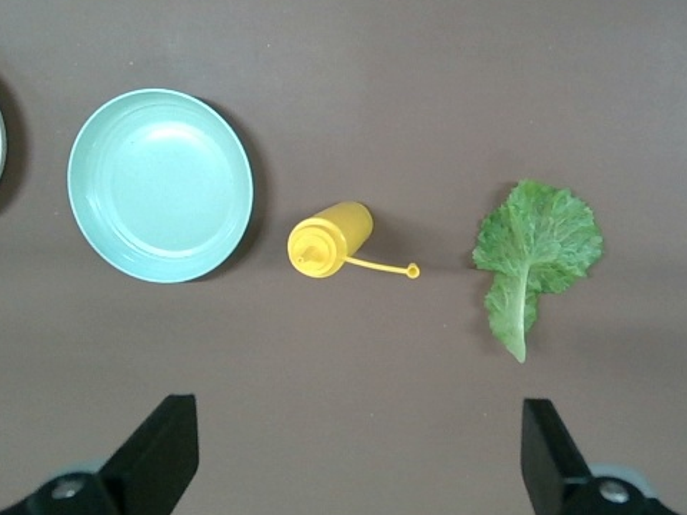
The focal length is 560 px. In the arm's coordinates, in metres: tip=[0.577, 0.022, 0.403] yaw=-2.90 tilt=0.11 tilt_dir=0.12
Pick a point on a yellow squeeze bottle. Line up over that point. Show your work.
Yellow squeeze bottle: pixel (327, 239)
Spot straight below the gripper: (430, 227)
Error right in the image ≈ -0.072 m
Error up in the image ≈ 0.010 m, ignoring height (the point only appears below the landing spot because of the viewpoint)
Image right, in the arm's axes = (cos(yaw), sin(yaw)) = (cos(-2.90), sin(-2.90)) = (-0.971, -0.239)
Image up, in the arm's axes = (-sin(yaw), cos(yaw)) = (0.239, -0.971)
Move = error right × image right + error up × image up = -0.072 × (-0.971, -0.239) + 0.010 × (0.239, -0.971) = (0.072, 0.007) m
Target = tip + move = (0.577, 0.022) + (0.072, 0.007) = (0.649, 0.029) m
Distance to move = √(0.072² + 0.007²) = 0.072 m
Lined up before the move (within 0.02 m)? 0.072 ≥ 0.02, so no
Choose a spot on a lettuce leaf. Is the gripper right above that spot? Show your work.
Lettuce leaf: pixel (538, 242)
Spot straight below the gripper: (430, 227)
Error right in the image ≈ 0.105 m
Error up in the image ≈ -0.012 m
Image right, in the arm's axes = (cos(yaw), sin(yaw)) = (cos(-2.90), sin(-2.90)) = (-0.971, -0.239)
Image up, in the arm's axes = (-sin(yaw), cos(yaw)) = (0.239, -0.971)
Move = error right × image right + error up × image up = 0.105 × (-0.971, -0.239) + (-0.012) × (0.239, -0.971) = (-0.105, -0.013) m
Target = tip + move = (0.577, 0.022) + (-0.105, -0.013) = (0.472, 0.009) m
Distance to move = √((-0.105)² + (-0.013)²) = 0.106 m
Lined up (within 0.02 m)? 0.106 ≥ 0.02, so no
